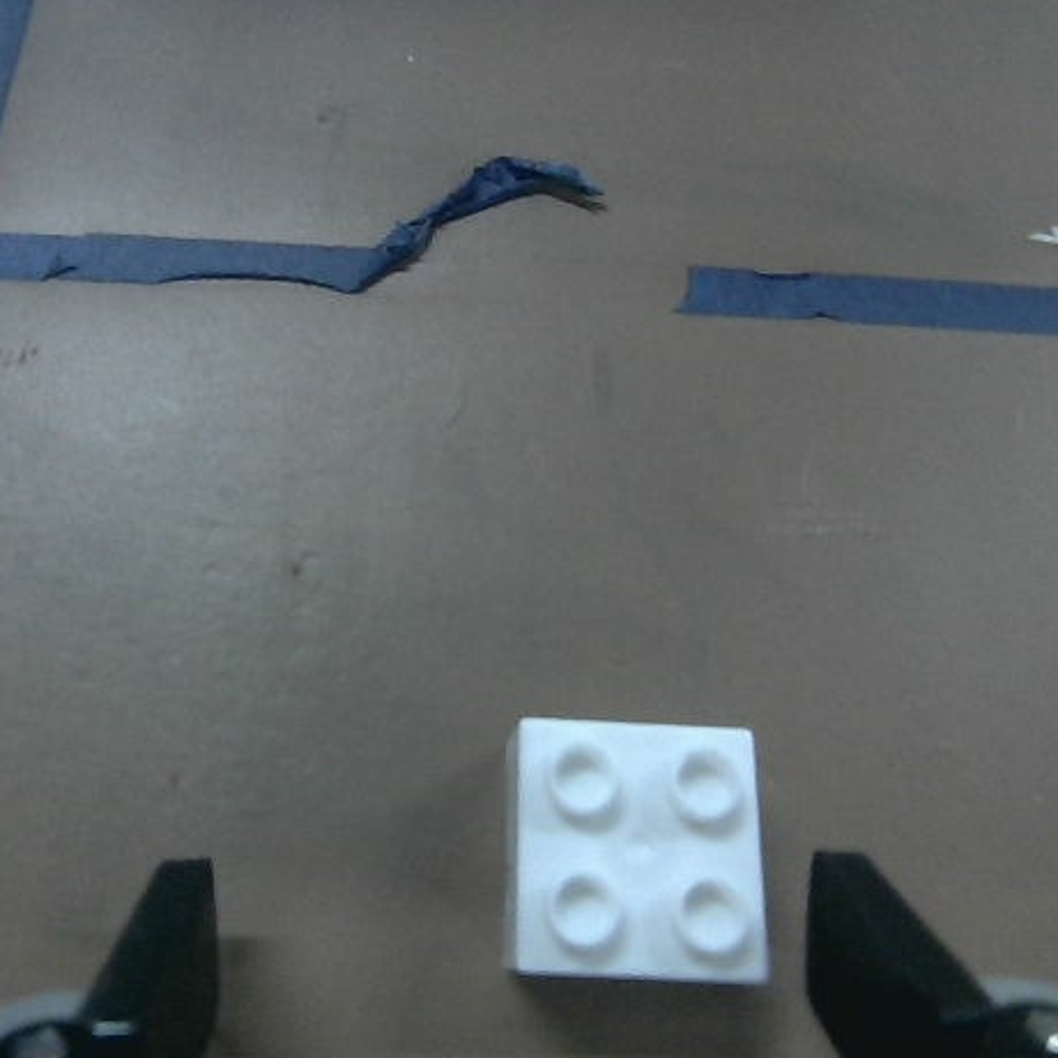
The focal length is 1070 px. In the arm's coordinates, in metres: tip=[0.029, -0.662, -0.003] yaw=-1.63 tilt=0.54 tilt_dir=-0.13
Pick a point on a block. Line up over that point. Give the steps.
Block: at (635, 817)
Where the gripper would land: (506, 891)
Error right in the image ~ 0.015 m
Error up in the image ~ 0.007 m
Image right, in the arm's axes = (cos(yaw), sin(yaw)) = (cos(-1.63), sin(-1.63)) = (-0.059, -0.998)
Image up, in the arm's axes = (-sin(yaw), cos(yaw)) = (0.998, -0.059)
Move = error right * image right + error up * image up = 0.015 * (-0.059, -0.998) + 0.007 * (0.998, -0.059) = (0.006, -0.015) m
Target = tip + move = (0.029, -0.662) + (0.006, -0.015) = (0.035, -0.677) m
Distance to move = sqrt(0.006**2 + (-0.015)**2) = 0.016 m
Lined up before the move (within 0.02 m)? 0.016 < 0.02, so yes
